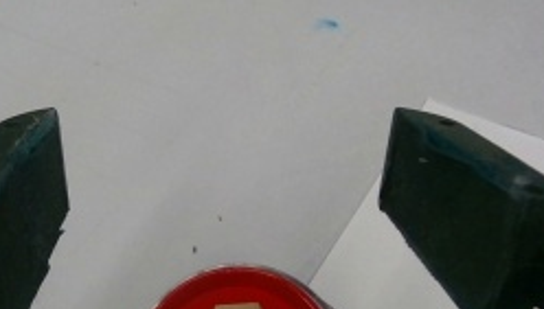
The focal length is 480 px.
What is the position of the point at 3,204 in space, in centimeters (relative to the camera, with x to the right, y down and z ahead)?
(-4.5, 0.8, 7.4)

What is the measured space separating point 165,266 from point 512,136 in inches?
6.14

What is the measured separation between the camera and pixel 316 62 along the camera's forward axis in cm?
25.4

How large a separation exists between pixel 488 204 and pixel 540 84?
6.63 inches

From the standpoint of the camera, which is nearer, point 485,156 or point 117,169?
point 485,156

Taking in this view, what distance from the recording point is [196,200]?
218mm

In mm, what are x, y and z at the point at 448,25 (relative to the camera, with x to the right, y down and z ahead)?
(86, -64, 255)

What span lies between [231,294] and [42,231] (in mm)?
102

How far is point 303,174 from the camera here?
21.9 cm

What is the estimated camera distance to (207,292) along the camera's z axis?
0.595 feet

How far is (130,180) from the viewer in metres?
0.230

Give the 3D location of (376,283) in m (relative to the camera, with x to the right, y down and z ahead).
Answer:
(0.039, 0.050, 0.188)

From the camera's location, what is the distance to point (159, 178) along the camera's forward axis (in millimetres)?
228

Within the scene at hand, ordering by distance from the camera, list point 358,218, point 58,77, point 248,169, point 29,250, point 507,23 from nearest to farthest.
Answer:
point 29,250 → point 358,218 → point 248,169 → point 507,23 → point 58,77

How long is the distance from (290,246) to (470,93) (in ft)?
0.355

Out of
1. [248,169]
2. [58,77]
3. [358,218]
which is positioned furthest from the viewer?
[58,77]

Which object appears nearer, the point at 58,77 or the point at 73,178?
the point at 73,178

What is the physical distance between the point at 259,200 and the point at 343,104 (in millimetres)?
64

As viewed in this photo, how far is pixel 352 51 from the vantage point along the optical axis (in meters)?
0.255

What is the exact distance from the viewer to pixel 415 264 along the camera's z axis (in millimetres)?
190

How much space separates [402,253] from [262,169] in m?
0.070

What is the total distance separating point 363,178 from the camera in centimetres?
21.3

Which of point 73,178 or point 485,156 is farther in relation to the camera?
point 73,178
